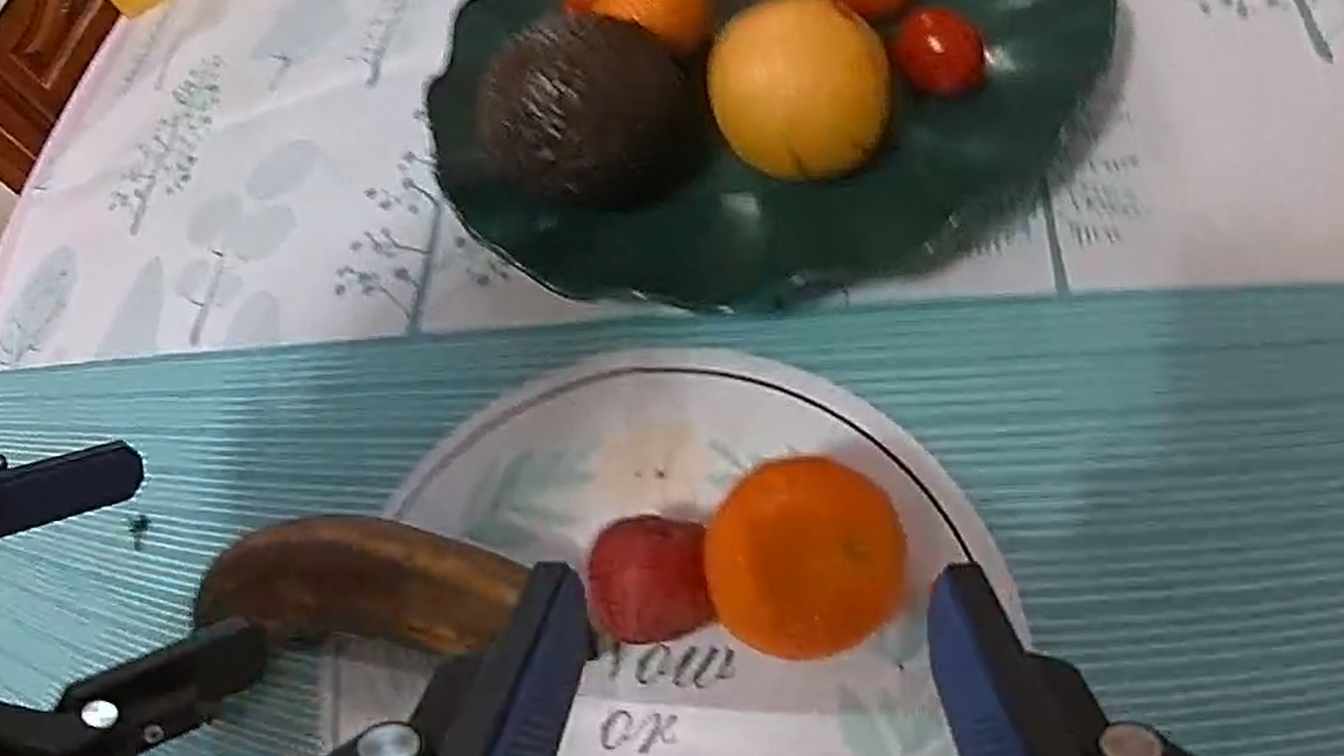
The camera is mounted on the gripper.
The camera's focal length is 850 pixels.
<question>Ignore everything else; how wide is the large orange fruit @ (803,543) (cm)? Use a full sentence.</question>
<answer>To fit around the large orange fruit @ (803,543), the fingers should spread 4.3 centimeters.</answer>
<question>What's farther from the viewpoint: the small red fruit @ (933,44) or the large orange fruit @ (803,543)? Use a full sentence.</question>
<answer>Of the small red fruit @ (933,44) and the large orange fruit @ (803,543), the camera is farther from the small red fruit.</answer>
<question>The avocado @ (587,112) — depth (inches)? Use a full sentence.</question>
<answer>The avocado @ (587,112) sits 8.9 inches from the camera.</answer>
